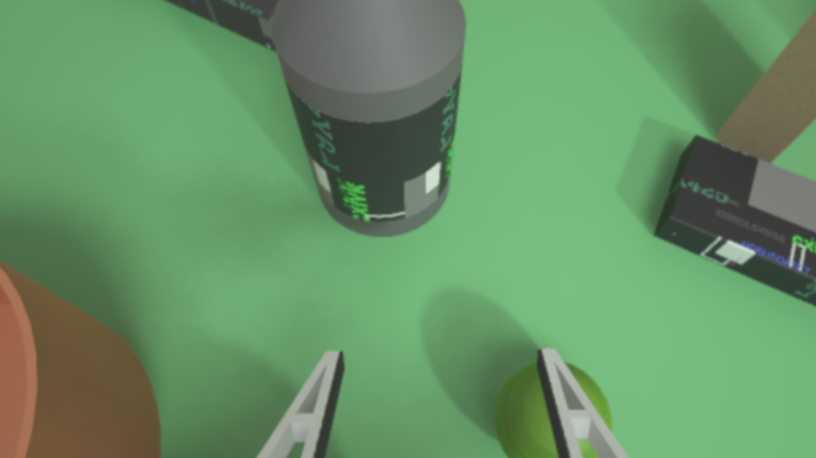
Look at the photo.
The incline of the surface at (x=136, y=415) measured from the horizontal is 90°.
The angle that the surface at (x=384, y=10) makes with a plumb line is 34°.
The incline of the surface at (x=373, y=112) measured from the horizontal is 90°.
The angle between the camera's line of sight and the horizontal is 63°.
